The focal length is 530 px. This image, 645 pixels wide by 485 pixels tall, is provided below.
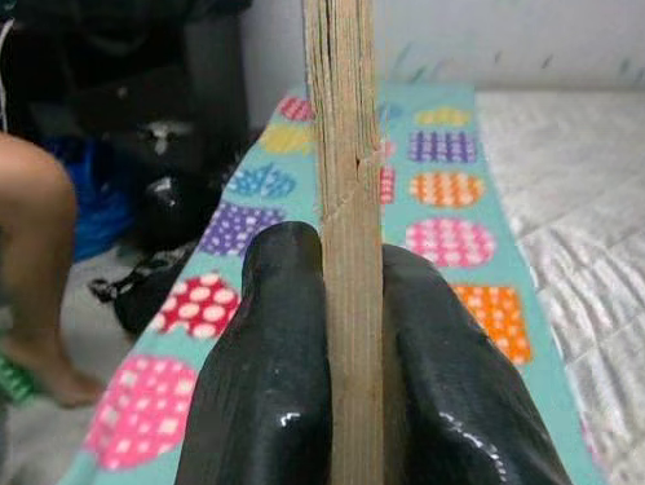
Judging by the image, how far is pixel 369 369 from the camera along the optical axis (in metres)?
0.071

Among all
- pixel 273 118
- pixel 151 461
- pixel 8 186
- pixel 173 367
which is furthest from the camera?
pixel 273 118

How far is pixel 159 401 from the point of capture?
56.3 centimetres

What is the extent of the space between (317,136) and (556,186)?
3.143 ft

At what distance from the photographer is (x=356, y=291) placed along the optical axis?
7.0 cm

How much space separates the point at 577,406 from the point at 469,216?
37.7 cm

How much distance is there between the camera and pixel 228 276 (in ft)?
2.442

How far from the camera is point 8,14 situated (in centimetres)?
113.5

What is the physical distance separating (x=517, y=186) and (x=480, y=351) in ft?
3.084

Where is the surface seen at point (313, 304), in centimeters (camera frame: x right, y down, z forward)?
(-0.1, 0.8, 6.9)

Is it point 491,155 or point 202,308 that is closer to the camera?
point 202,308

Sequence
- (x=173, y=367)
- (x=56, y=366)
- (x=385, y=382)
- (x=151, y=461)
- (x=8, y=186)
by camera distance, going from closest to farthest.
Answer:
(x=385, y=382), (x=151, y=461), (x=173, y=367), (x=8, y=186), (x=56, y=366)

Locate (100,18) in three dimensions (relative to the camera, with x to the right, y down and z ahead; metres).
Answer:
(-0.463, -0.466, 1.061)

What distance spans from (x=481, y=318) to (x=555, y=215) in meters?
0.300

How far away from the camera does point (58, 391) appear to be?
102.1 centimetres

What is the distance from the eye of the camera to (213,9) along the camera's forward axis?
3.495 feet

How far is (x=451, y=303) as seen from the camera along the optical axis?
0.071 meters

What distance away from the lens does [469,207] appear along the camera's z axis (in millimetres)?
879

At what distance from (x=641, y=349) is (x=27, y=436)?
1.055 m

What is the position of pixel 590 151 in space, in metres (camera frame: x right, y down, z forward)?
(0.534, -0.181, 1.053)

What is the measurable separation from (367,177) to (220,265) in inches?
28.08

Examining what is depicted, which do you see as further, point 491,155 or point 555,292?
point 491,155

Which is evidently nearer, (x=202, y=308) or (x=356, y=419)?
(x=356, y=419)
